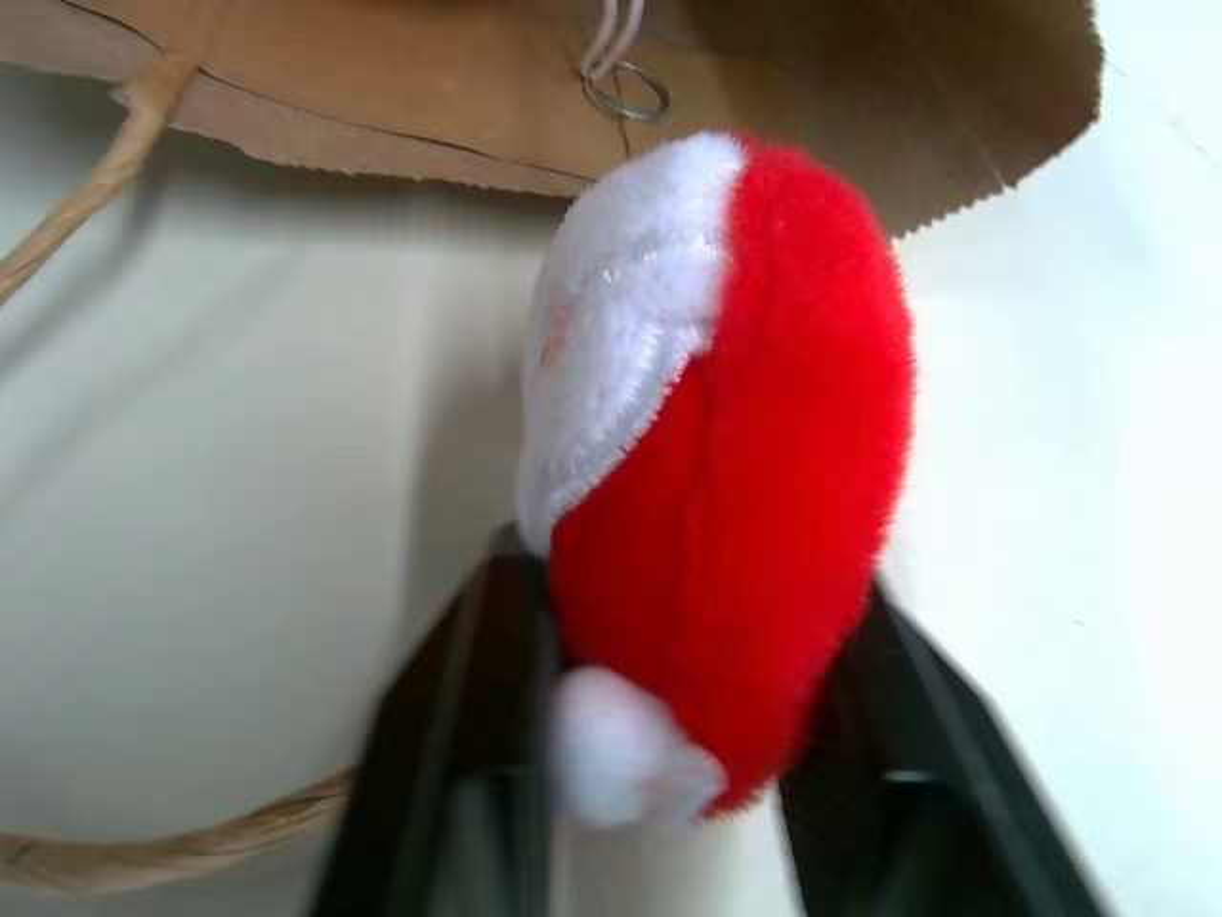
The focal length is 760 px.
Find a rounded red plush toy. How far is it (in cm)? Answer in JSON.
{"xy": [718, 381], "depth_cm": 6.4}
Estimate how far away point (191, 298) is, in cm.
12.7
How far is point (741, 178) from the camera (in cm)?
7.2
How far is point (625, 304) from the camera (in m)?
0.07
